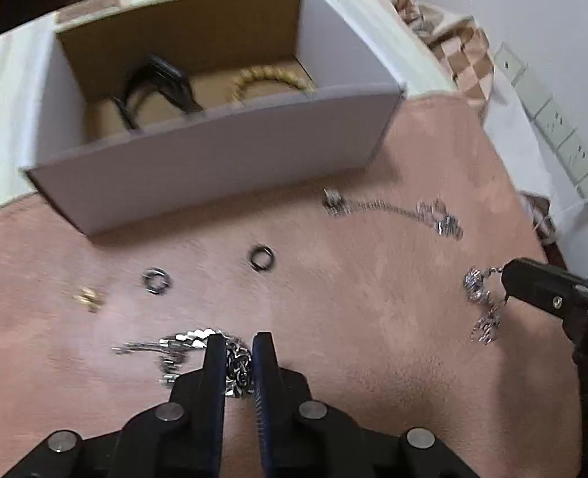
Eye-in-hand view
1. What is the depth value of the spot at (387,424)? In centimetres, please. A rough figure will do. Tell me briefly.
The spot at (387,424) is at a depth of 16 centimetres.
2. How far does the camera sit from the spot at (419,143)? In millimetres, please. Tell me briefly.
Along the camera's viewing axis, the spot at (419,143) is 240 millimetres out.
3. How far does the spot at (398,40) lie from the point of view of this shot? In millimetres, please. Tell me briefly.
The spot at (398,40) appears at a camera distance of 297 millimetres.
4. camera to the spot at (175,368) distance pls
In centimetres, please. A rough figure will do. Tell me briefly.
The distance from the camera to the spot at (175,368) is 16 centimetres.
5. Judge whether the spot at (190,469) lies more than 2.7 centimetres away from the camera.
yes
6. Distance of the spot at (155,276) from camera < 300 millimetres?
yes
